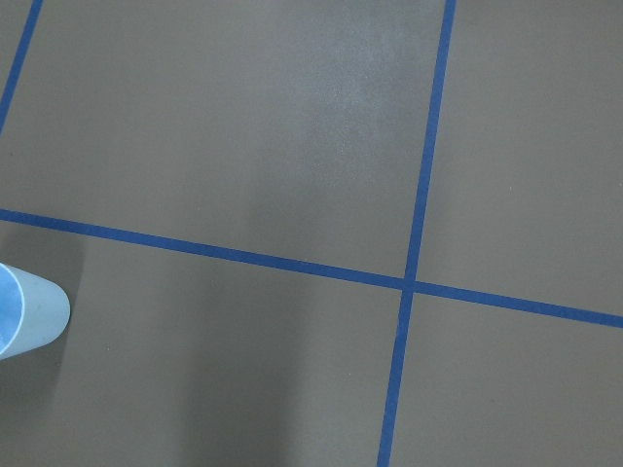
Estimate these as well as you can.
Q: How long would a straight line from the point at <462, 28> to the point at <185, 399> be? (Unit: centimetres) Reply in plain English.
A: Taking depth into account, the point at <462, 28> and the point at <185, 399> are 42.6 cm apart.
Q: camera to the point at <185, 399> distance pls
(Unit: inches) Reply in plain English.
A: From where the picture was taken, the point at <185, 399> is about 15.0 in away.
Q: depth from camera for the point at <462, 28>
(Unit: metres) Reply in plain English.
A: Looking through the camera, the point at <462, 28> is about 0.433 m away.
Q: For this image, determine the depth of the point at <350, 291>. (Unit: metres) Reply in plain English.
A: The point at <350, 291> has a depth from the camera of 0.395 m.
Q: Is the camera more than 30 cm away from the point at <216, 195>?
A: yes
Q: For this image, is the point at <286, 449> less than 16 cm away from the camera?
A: no
